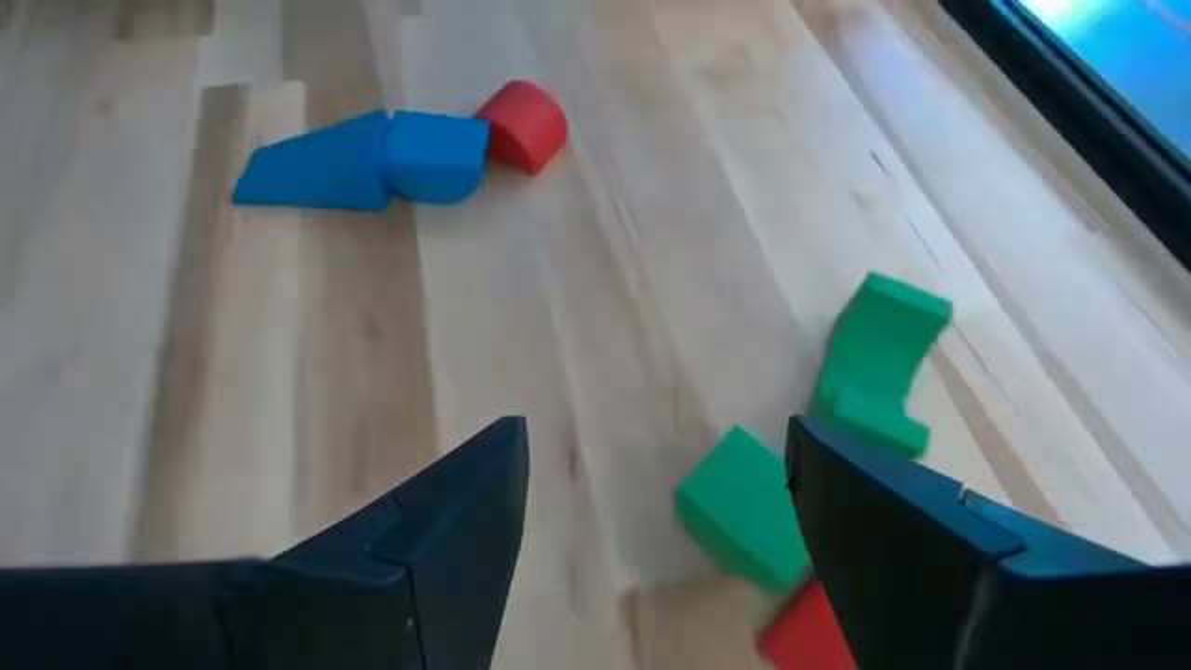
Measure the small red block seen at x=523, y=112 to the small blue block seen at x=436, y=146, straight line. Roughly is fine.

It comes to 0.04 m.

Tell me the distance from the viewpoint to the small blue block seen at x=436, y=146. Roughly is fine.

0.23 m from the camera.

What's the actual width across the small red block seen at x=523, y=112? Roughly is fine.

The small red block seen at x=523, y=112: about 0.03 m.

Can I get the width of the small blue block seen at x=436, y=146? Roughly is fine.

Best guess: 0.04 m.

